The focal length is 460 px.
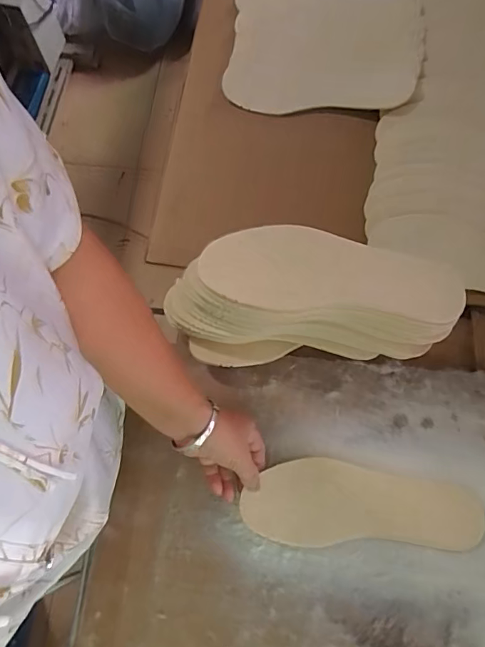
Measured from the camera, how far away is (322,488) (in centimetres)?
52.3

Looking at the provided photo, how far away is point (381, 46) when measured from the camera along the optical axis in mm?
748

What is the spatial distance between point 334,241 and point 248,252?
0.299 ft

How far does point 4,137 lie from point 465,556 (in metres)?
0.573

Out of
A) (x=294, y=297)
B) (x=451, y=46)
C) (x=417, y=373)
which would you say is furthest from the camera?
(x=451, y=46)

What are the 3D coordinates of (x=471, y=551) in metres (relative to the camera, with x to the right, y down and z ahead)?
(0.250, 0.249, 0.500)

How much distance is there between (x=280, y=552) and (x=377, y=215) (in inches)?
17.21

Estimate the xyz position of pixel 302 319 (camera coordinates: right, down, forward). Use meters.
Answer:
(0.064, -0.005, 0.485)

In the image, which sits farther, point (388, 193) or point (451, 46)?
point (451, 46)

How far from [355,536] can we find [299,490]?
7.8 centimetres

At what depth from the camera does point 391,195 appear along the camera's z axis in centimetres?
60.4

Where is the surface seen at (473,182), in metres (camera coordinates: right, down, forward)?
(0.306, -0.186, 0.601)

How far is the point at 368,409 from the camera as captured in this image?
1.840ft

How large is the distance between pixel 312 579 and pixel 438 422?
9.10 inches

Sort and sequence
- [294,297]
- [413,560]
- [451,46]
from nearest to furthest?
[294,297]
[413,560]
[451,46]

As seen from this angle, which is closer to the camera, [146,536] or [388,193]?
[146,536]

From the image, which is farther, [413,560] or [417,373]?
[417,373]

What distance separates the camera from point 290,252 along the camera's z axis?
46.9 centimetres

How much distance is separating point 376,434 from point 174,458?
0.807 feet

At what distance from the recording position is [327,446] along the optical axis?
551mm

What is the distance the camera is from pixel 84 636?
1.639 feet

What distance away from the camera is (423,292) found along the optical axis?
46.0 centimetres

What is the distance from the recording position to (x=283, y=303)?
45.7cm
